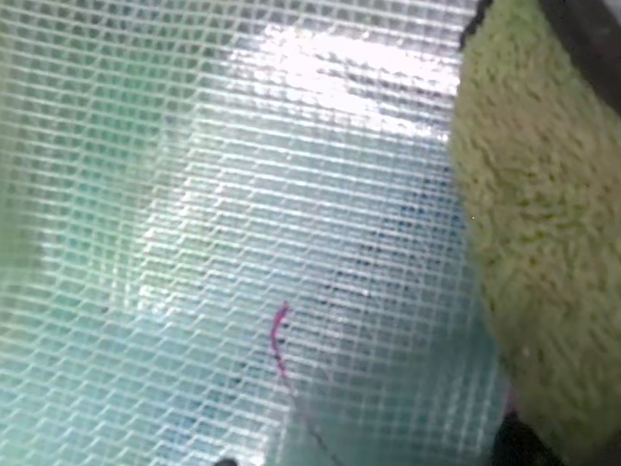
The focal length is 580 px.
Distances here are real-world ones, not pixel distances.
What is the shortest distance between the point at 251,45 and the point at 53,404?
7.6 cm

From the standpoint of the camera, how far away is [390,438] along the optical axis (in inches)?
4.29

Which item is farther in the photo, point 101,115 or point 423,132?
point 101,115

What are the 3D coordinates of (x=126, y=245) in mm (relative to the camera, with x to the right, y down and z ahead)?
(-34, 1, 124)

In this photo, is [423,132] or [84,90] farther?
[84,90]

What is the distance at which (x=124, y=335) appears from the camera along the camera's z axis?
126mm

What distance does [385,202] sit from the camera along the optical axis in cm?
10.5

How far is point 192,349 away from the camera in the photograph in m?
0.121

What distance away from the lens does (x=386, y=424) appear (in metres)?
0.109

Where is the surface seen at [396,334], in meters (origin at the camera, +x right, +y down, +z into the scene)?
(0.016, 0.017, 0.107)

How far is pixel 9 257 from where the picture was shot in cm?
13.3

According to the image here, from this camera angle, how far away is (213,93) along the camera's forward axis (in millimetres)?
115

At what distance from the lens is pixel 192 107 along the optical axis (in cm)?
11.7

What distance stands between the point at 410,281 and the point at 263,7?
0.056 metres

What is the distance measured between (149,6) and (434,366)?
8.5 cm

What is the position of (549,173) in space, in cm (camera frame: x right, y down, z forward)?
(3.5, -0.8, 8.0)

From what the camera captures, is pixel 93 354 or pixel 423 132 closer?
pixel 423 132

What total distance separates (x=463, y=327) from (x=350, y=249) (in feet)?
0.080

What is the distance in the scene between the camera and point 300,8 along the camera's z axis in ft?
0.354

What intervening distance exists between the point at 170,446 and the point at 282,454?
22 mm
